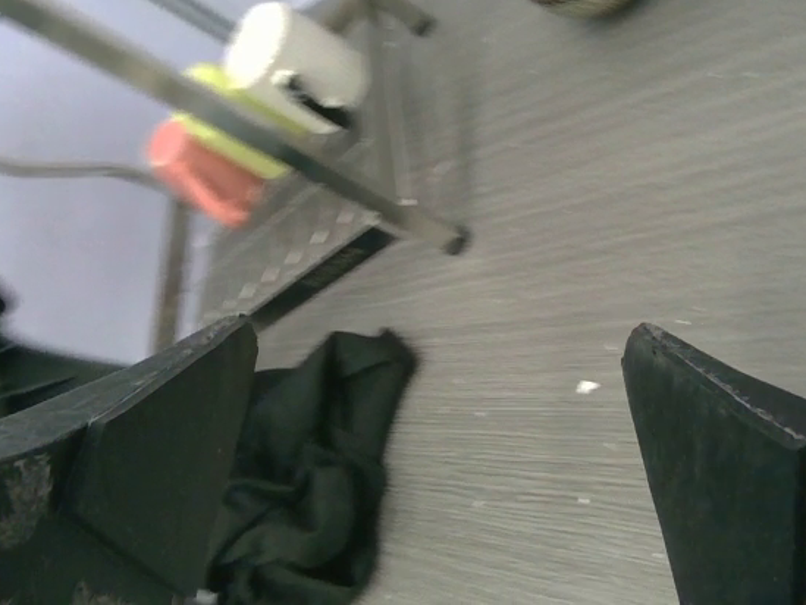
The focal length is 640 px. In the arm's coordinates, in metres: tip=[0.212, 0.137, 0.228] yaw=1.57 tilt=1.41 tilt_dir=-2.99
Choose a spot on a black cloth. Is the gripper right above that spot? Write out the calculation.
Black cloth: pixel (298, 549)
Spot straight below the gripper: (769, 455)
Gap right in the image ≈ -0.278 m
Gap up in the image ≈ -0.033 m
Image right, in the arm's axes = (cos(yaw), sin(yaw)) = (cos(1.57), sin(1.57)) = (0.001, 1.000)
Image up, in the arm's axes = (-sin(yaw), cos(yaw)) = (-1.000, 0.001)
Move = gap right × image right + gap up × image up = -0.278 × (0.001, 1.000) + (-0.033) × (-1.000, 0.001) = (0.033, -0.278) m
Target = tip + move = (0.212, 0.137) + (0.033, -0.278) = (0.245, -0.141) m
Length of the move = √(0.033² + (-0.278)²) = 0.280 m
Lined up (within 0.02 m)? 0.280 ≥ 0.02, so no
